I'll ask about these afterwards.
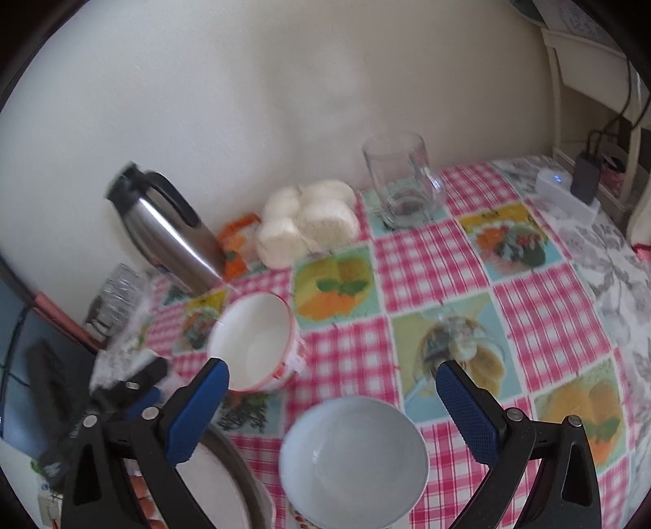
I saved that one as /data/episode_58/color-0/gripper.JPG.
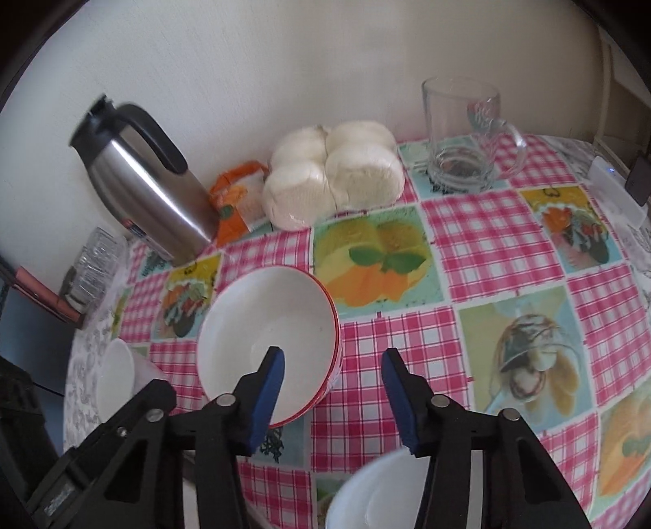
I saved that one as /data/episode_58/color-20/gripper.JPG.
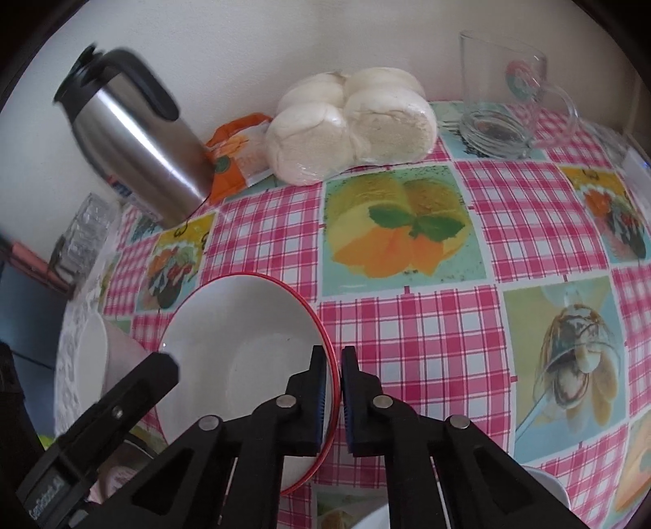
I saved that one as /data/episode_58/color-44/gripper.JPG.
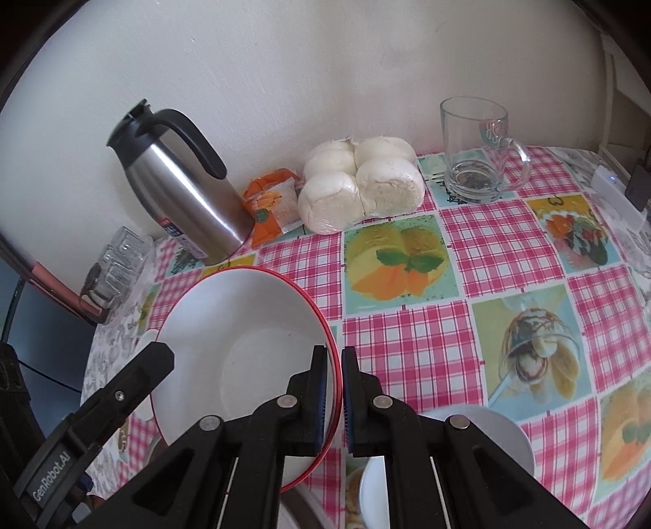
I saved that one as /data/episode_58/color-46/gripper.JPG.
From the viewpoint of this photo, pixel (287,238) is 34.0 centimetres away.
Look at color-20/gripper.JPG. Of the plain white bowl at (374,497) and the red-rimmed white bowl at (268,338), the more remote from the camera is the red-rimmed white bowl.
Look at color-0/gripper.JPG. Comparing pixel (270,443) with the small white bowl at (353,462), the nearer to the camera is the small white bowl at (353,462).
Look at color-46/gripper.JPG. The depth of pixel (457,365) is 18.6 centimetres.
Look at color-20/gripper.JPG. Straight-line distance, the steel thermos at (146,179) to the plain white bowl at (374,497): 38.2 centimetres.
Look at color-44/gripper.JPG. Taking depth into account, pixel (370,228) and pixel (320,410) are 13.9 centimetres apart.
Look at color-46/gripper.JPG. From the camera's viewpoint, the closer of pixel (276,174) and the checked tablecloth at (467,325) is the checked tablecloth at (467,325).
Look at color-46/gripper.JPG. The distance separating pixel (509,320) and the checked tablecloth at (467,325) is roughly 4.2 centimetres.
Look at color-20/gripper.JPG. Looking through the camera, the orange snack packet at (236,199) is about 28.2 centimetres away.
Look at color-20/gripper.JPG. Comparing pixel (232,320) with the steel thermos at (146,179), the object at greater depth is the steel thermos at (146,179).
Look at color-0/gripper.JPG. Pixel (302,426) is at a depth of 18.0 centimetres.
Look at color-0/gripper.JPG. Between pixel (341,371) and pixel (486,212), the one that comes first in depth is pixel (341,371).
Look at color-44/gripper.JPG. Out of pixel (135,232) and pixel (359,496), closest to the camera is pixel (359,496).
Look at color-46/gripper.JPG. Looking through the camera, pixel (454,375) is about 18.2 centimetres away.
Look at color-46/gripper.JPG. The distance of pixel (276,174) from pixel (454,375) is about 36.1 centimetres.
